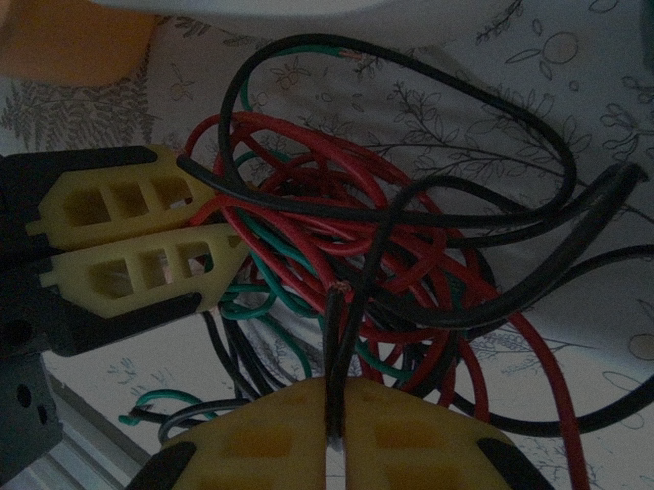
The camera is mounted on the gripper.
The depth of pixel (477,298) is 10.8 cm.
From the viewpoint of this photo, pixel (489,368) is 13.4 cm away.
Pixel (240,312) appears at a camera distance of 16.5 cm.
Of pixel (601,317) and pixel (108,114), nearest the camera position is pixel (601,317).
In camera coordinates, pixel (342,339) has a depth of 8.4 cm.
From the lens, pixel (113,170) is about 11.3 cm away.
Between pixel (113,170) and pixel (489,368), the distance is 13.3 cm.
